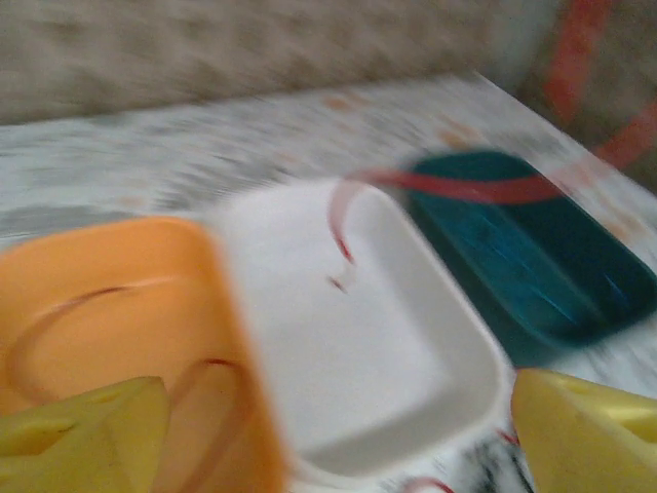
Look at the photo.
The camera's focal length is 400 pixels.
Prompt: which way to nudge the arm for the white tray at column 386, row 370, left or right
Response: right

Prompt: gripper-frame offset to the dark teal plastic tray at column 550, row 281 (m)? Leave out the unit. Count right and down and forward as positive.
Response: (0.221, 0.137, 0.282)

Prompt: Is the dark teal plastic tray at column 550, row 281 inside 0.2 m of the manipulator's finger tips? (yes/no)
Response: No.

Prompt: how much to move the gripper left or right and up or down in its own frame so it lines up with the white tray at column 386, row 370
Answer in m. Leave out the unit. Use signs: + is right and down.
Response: (0.041, 0.156)

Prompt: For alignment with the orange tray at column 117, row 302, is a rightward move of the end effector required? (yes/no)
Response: No.

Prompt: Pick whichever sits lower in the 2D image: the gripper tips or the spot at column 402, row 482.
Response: The spot at column 402, row 482.

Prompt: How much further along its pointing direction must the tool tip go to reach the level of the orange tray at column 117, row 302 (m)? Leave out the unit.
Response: 0.200

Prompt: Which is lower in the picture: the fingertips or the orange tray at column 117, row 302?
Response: The fingertips.

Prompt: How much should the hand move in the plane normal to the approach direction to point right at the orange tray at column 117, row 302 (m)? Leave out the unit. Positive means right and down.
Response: (-0.176, 0.109)

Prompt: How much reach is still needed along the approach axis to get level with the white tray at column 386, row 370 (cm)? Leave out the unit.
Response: 17.5

